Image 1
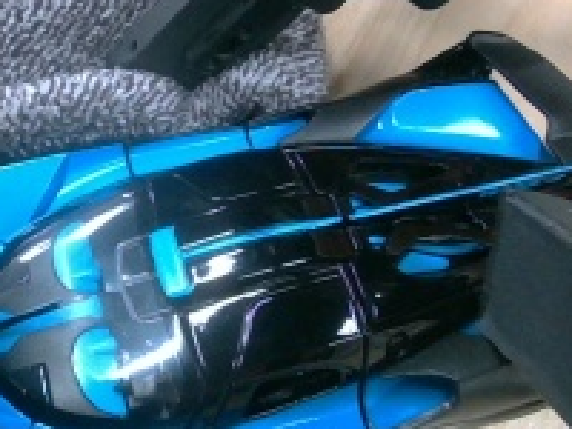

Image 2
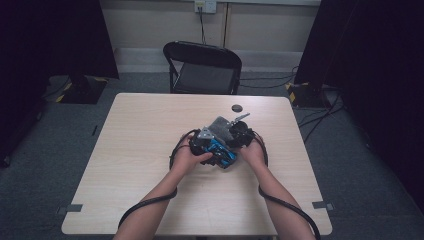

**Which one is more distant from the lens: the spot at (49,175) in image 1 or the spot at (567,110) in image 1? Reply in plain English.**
The spot at (567,110) in image 1 is deeper.

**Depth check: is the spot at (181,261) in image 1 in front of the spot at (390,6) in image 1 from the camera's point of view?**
Yes.

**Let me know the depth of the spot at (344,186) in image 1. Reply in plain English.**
The spot at (344,186) in image 1 sits about 4.3 in away.

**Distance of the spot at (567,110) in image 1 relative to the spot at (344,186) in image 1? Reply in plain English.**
Estimated: 2.0 in.

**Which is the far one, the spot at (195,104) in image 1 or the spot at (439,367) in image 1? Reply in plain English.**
Looks like the spot at (195,104) in image 1.

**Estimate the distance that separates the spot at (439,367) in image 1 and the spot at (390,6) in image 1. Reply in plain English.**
They're about 4.7 in apart.

